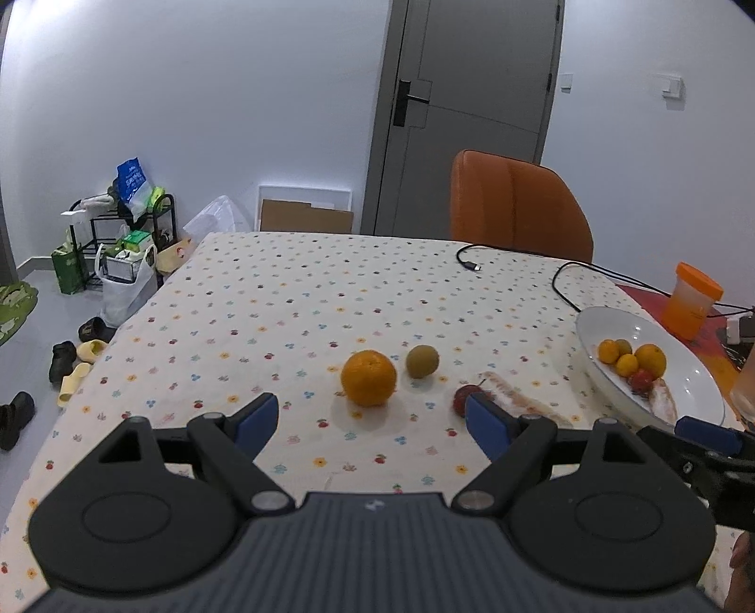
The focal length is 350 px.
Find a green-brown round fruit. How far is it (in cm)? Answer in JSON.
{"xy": [423, 360], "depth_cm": 26.9}
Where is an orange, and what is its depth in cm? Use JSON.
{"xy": [368, 373], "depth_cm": 23.0}
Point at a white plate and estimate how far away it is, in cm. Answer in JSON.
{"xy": [596, 328], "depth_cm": 33.5}
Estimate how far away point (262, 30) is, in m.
1.161
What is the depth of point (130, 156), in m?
1.381
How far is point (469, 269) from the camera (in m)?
0.481
